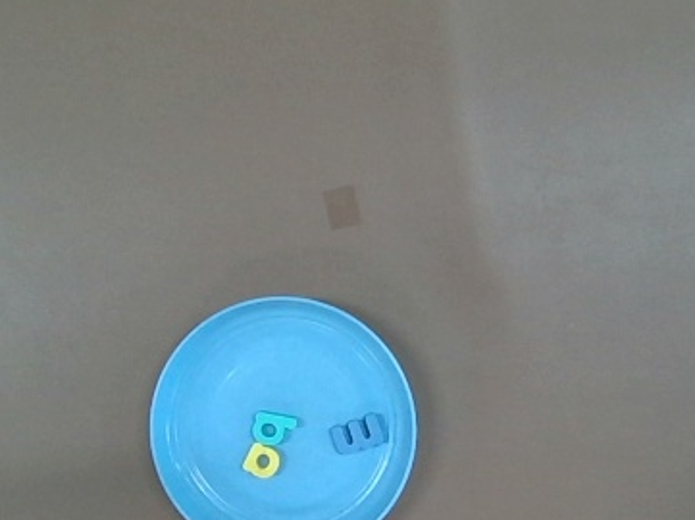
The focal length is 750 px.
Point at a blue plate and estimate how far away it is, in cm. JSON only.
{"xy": [297, 497], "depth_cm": 57.3}
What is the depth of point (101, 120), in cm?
56.3
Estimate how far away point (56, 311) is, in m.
0.575
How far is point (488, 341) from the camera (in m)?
0.564
